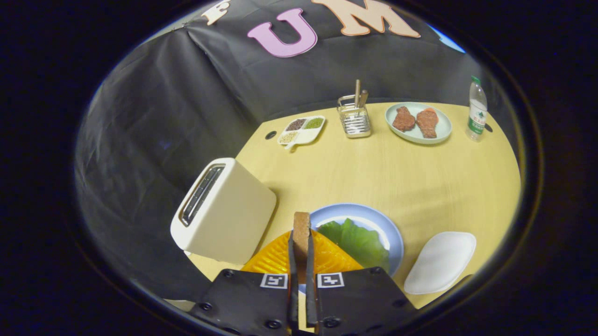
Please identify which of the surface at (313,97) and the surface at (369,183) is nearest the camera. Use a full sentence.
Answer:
Of the two, the surface at (313,97) and the surface at (369,183), the one nearest the camera is the surface at (369,183).
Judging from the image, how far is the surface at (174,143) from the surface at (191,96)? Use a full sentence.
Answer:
A straight line from the surface at (174,143) to the surface at (191,96) would be 30.1 centimeters long.
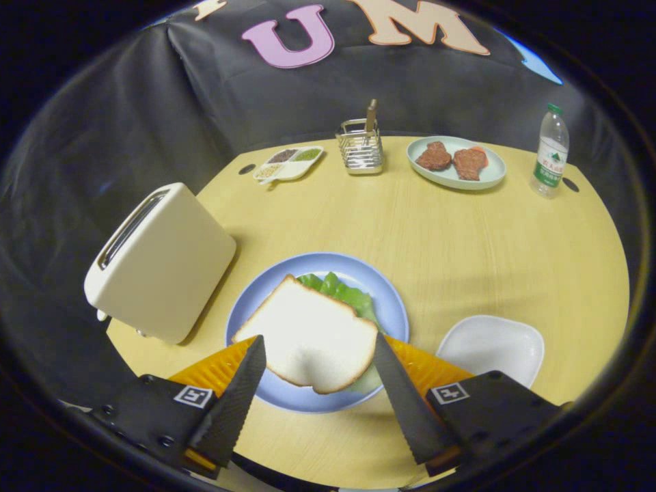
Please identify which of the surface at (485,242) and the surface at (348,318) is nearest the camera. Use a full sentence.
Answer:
Of the two, the surface at (485,242) and the surface at (348,318), the one nearest the camera is the surface at (348,318).
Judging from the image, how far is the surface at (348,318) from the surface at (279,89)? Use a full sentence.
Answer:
A straight line from the surface at (348,318) to the surface at (279,89) would be 78.7 centimeters long.
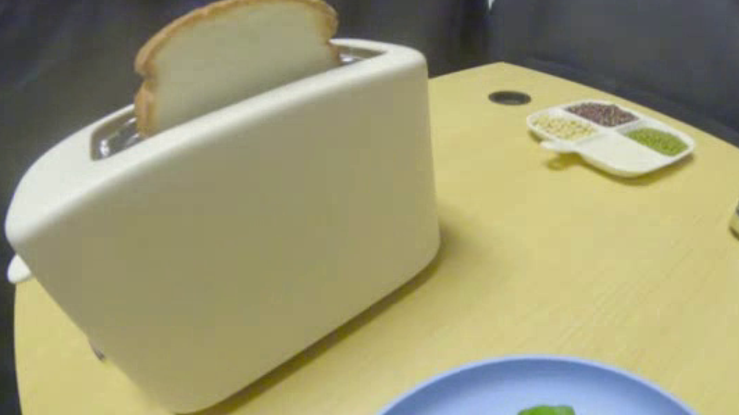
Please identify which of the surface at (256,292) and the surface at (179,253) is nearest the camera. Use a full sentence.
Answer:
Of the two, the surface at (256,292) and the surface at (179,253), the one nearest the camera is the surface at (179,253).
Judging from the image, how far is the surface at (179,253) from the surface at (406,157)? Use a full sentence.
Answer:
A straight line from the surface at (179,253) to the surface at (406,157) would be 12.5 centimeters long.
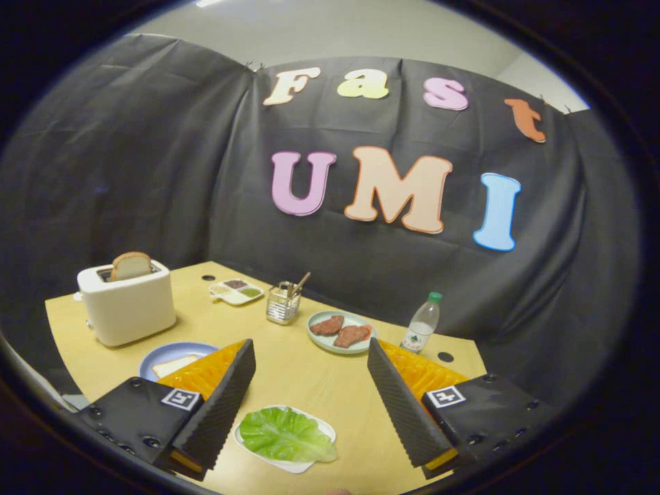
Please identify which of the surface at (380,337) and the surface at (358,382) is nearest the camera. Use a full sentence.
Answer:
Of the two, the surface at (380,337) and the surface at (358,382), the one nearest the camera is the surface at (358,382).
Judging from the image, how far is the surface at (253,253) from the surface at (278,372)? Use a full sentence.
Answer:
A straight line from the surface at (253,253) to the surface at (278,372) would be 71.8 centimeters long.
